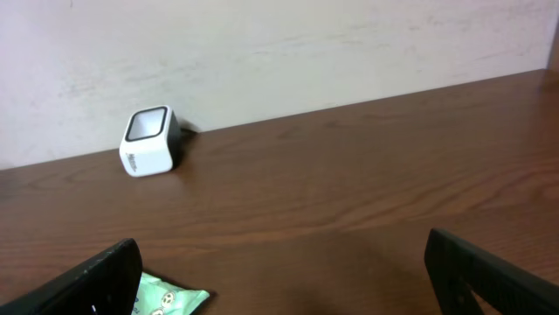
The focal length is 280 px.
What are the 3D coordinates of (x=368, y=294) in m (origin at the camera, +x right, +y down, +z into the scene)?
(0.079, 0.119, 0.244)

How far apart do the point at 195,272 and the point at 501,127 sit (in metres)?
0.467

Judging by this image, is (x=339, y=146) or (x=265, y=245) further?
(x=339, y=146)

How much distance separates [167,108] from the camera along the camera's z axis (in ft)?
1.745

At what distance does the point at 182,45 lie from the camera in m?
0.538

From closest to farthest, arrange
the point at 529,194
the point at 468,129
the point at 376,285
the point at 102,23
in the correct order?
the point at 376,285 → the point at 529,194 → the point at 468,129 → the point at 102,23

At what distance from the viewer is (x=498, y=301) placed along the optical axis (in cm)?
6.6

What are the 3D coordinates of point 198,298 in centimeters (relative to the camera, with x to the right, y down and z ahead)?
(-6.9, 12.6, 24.9)

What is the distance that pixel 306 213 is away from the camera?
0.343 metres

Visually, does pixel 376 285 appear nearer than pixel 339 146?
Yes

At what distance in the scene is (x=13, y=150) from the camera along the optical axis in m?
0.643

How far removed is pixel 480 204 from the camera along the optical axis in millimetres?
303

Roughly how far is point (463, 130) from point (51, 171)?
0.788m

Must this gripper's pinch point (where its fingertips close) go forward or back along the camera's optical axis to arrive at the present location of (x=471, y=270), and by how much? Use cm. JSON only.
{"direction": "back", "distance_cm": 2.1}

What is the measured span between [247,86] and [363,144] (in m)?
0.266

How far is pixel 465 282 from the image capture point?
7.7 centimetres

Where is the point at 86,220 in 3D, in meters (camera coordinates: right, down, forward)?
(-0.286, 0.097, 0.421)

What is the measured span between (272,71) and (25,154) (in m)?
0.603

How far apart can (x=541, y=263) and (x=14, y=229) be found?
26.27 inches

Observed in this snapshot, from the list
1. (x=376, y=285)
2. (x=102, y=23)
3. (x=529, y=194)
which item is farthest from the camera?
(x=102, y=23)

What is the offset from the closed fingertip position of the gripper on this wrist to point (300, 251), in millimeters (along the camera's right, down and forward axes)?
(25, 65, 202)

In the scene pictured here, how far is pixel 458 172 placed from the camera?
35.1 centimetres

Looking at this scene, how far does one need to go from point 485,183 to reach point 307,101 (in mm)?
353

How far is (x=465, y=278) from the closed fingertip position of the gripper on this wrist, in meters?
0.055

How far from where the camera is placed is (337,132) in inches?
19.74

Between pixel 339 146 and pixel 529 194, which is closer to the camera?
pixel 529 194

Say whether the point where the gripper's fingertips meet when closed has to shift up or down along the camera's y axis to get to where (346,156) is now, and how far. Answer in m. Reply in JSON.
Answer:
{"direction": "up", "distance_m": 0.035}
